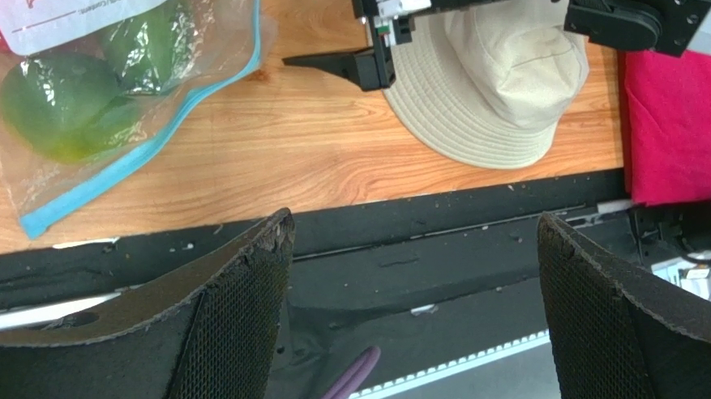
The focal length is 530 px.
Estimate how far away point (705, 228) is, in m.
0.612
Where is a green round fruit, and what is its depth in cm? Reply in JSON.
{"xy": [70, 112], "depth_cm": 30.3}
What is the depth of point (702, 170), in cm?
64.5
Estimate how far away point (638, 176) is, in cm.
60.8
